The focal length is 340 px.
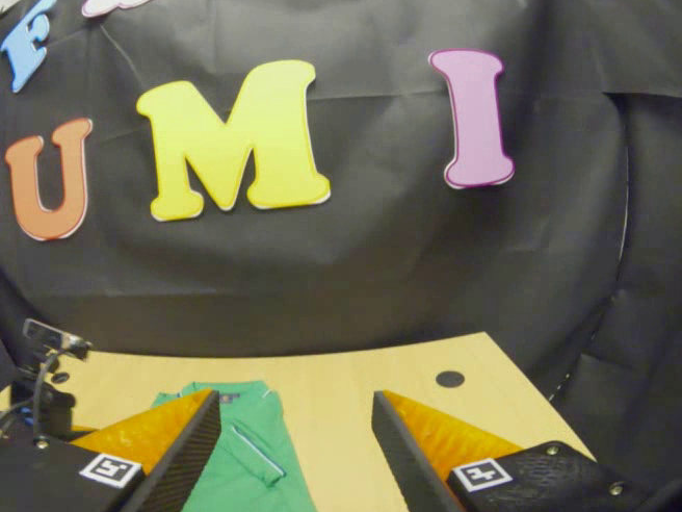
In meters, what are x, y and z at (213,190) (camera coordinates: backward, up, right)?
(-0.565, 0.135, -0.231)

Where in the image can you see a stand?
(49, 363)

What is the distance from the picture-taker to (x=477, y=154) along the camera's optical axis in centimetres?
55.5

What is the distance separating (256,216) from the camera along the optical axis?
0.583 metres

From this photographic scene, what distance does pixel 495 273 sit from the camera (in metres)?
0.646

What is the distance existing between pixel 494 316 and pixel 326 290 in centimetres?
38.8

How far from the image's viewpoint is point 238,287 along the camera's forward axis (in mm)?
616

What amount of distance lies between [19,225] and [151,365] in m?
0.532

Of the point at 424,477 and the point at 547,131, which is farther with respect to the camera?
the point at 547,131

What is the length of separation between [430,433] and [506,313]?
67.7cm

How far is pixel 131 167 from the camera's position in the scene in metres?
0.541

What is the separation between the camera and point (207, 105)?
0.527 m

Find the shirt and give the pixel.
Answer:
(248, 511)

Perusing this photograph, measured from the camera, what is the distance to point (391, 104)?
54.0 centimetres

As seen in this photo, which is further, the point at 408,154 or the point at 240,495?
the point at 408,154

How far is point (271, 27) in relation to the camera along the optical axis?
1.641 ft

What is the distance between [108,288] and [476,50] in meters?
0.972

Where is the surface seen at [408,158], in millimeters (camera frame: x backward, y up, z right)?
(-561, 194, 123)

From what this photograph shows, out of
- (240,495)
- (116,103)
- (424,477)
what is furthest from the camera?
(116,103)
